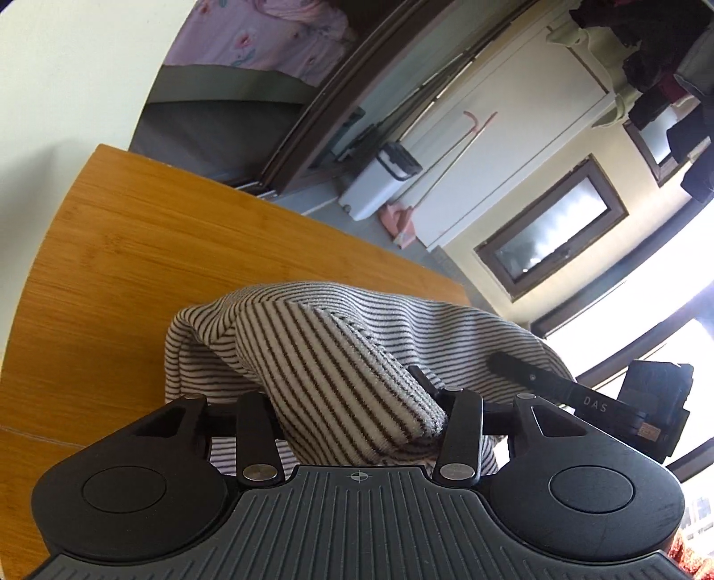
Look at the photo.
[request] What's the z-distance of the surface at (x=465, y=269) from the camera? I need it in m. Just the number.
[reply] 2.00
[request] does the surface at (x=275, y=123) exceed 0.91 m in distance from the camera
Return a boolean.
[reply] true
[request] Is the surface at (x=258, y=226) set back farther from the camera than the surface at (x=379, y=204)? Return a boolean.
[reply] false
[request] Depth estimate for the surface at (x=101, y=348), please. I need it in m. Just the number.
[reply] 0.15
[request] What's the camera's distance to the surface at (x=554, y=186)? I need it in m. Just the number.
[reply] 1.58
